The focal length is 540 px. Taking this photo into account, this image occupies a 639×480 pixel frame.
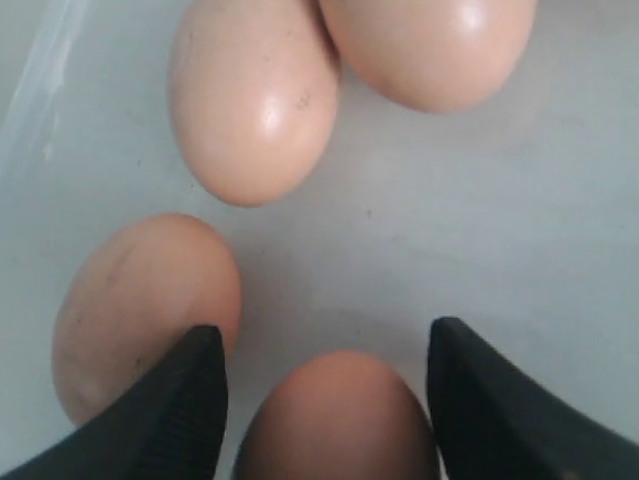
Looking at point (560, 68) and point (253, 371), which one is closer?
point (560, 68)

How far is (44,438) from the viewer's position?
18.7 cm

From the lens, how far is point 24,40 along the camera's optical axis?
0.204 meters

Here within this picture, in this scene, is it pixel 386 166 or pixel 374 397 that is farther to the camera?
pixel 386 166

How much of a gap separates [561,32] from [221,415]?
113 mm

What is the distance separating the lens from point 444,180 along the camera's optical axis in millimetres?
133

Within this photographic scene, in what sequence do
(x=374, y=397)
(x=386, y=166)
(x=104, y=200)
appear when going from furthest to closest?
(x=104, y=200)
(x=386, y=166)
(x=374, y=397)

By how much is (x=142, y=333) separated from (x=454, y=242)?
2.93 inches

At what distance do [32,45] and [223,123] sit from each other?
5.34 inches

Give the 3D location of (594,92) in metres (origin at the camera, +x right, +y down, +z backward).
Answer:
(0.061, -0.033, -0.119)

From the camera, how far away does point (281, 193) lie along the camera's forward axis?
119 mm

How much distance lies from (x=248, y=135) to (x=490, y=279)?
6.5 centimetres

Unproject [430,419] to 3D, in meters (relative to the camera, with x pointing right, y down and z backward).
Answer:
(0.024, 0.039, -0.120)

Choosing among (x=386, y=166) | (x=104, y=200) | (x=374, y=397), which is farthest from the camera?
(x=104, y=200)

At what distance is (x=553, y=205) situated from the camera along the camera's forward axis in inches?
4.81

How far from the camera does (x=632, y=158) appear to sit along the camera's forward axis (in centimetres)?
11.6

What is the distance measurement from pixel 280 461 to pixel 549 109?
3.70 inches

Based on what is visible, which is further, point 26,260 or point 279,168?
point 26,260

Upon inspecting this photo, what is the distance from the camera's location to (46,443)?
18.7 centimetres

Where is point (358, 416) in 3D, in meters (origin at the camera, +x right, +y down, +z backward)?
(0.007, 0.032, -0.101)

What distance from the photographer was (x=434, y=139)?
0.440 ft

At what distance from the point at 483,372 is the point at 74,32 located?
180 mm

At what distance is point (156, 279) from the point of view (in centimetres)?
12.3
